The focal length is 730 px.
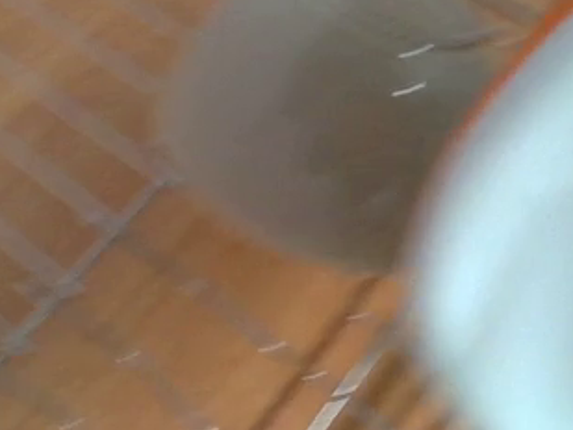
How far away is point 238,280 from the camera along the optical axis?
309mm

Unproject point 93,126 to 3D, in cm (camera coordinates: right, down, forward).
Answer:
(-9.1, -4.1, 33.7)

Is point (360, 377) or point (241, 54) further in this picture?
point (360, 377)

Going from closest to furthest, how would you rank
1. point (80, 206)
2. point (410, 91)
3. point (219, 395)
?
point (410, 91) < point (219, 395) < point (80, 206)

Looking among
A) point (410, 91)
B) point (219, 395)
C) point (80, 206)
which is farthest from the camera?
point (80, 206)

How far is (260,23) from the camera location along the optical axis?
0.208 m

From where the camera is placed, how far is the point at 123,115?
340 millimetres

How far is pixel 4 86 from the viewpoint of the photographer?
0.344 metres

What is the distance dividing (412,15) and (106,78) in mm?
183

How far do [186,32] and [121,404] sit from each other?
185 millimetres

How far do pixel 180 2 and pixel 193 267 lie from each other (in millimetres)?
144

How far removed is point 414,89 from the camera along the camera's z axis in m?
0.202

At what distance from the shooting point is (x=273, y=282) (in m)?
0.309

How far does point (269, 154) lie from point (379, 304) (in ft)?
0.405

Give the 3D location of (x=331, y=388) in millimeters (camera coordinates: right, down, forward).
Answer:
(18, 70, 292)

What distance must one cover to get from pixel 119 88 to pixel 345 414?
184mm

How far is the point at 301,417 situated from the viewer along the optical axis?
0.286 metres

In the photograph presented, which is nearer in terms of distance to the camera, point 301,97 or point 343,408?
point 301,97

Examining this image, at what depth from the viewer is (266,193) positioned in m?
0.206

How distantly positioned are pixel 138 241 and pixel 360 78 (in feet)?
0.489

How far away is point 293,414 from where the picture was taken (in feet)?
0.941

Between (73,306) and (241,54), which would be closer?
(241,54)

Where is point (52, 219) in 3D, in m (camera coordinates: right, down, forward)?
(-0.104, 0.002, 0.316)
